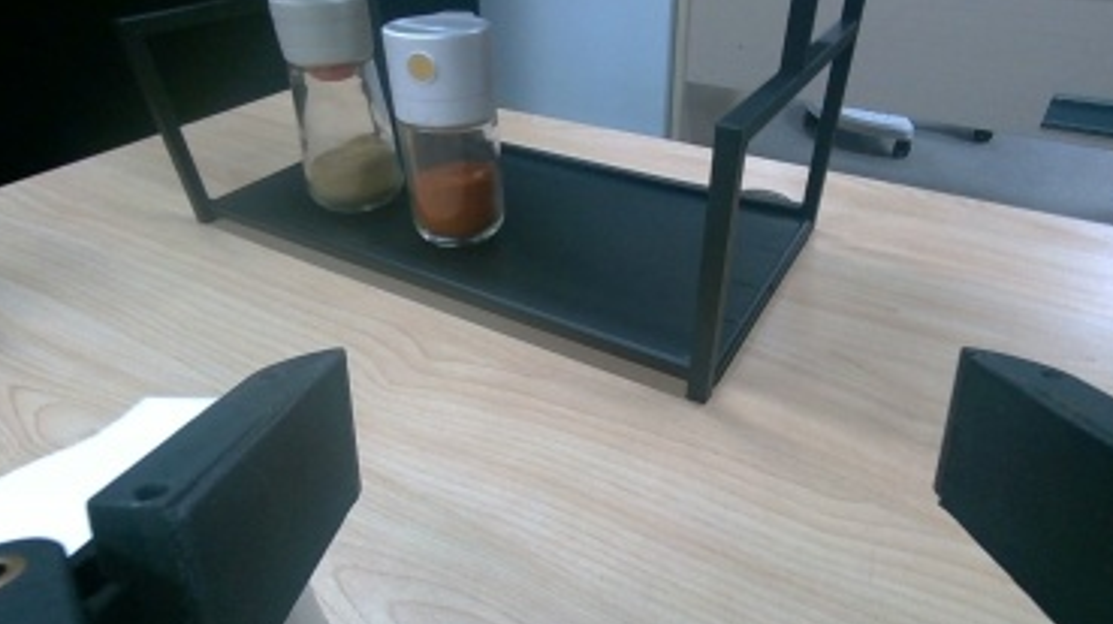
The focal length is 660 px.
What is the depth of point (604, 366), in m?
0.331
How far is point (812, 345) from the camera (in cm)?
34.1
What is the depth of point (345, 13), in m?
0.397
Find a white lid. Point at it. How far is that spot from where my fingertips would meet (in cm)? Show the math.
Where the fingertips would meet: at (642, 370), depth ≈ 11.2 cm
White lid: at (321, 22), depth ≈ 38.7 cm
Forward = object depth − fingertip depth = 38.7 − 11.2 = 27.5 cm
Right of the fingertips ≈ -16.9 cm
Down from the fingertips ≈ -19.0 cm
Total distance = √(forward² + right² + down²) = √(27.5² + (-16.9)² + (-19.0)²) = 37.5 cm
